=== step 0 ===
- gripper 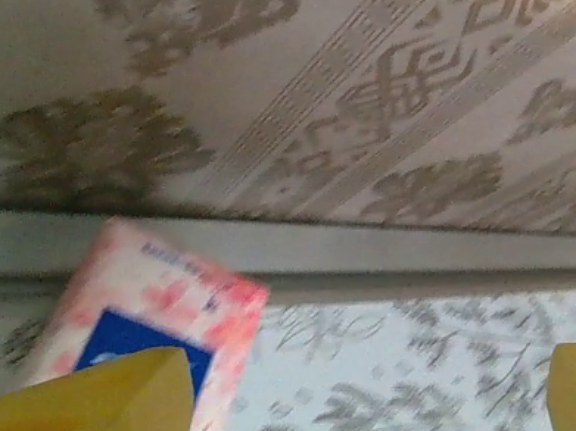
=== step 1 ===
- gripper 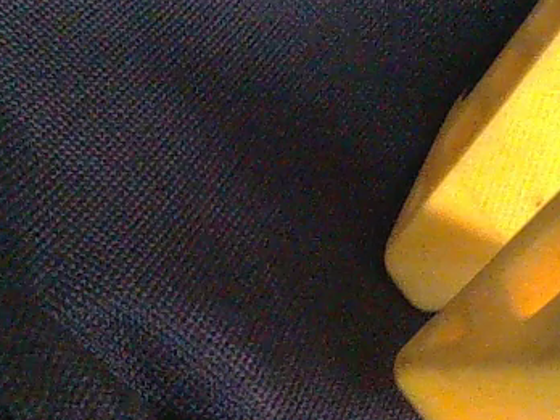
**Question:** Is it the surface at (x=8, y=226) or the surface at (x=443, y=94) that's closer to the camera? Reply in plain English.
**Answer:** Of the surface at (x=8, y=226) and the surface at (x=443, y=94), nearest the camera position is the surface at (x=8, y=226).

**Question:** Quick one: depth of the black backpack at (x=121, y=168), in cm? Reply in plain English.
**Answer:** The z-distance from the camera to the black backpack at (x=121, y=168) is 9.6cm.

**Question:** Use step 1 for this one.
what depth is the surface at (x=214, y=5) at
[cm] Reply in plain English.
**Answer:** The surface at (x=214, y=5) is at a depth of 11.6cm.

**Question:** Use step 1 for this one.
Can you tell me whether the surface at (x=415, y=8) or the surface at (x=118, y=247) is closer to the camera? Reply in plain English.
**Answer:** For the surface at (x=415, y=8) versus the surface at (x=118, y=247), closer to the camera is the surface at (x=118, y=247).

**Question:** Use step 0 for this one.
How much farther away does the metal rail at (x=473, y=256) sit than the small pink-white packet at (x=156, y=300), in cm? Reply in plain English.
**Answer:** Behind the small pink-white packet at (x=156, y=300), at a greater camera distance, sits the metal rail at (x=473, y=256), by 12.0cm.

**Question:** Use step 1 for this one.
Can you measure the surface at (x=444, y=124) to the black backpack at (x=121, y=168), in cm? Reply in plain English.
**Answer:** Straight-line distance, the surface at (x=444, y=124) to the black backpack at (x=121, y=168): 6.3cm.

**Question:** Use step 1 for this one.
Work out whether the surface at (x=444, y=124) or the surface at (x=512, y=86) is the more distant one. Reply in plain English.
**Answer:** Of the surface at (x=444, y=124) and the surface at (x=512, y=86), the one sitting further away is the surface at (x=444, y=124).

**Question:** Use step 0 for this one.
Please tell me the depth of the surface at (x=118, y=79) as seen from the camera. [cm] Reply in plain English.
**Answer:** The estimated depth of the surface at (x=118, y=79) from the camera is 14.8cm.

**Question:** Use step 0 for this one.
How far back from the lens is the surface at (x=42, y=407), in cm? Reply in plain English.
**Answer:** The scene depth at the surface at (x=42, y=407) is 7.9cm.

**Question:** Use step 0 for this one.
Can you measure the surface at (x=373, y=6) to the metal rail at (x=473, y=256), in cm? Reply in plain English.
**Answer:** As the crow flies, the surface at (x=373, y=6) to the metal rail at (x=473, y=256) is 18.6cm.

